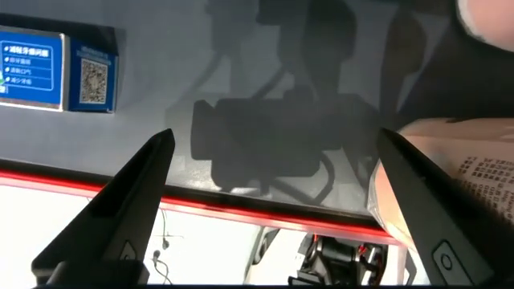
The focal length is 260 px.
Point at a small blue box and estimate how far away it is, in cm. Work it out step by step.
Location: (58, 73)
Endpoints: (52, 110), (61, 34)
Size in the image = sqrt((61 - 52)**2 + (110 - 34)**2) = 77 px
Real size ~ 3.5 cm
Depth = focal length * real size / size in the image = 260 * 3.5 / 77 = 11.8 cm
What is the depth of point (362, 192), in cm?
17.5
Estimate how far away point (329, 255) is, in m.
0.86
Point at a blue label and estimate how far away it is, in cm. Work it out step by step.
Location: (30, 52)
Endpoints: (29, 101), (31, 34)
Size in the image = sqrt((31 - 29)**2 + (101 - 34)**2) = 67 px
Real size ~ 3.0 cm
Depth = focal length * real size / size in the image = 260 * 3.0 / 67 = 11.6 cm
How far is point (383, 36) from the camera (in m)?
0.17
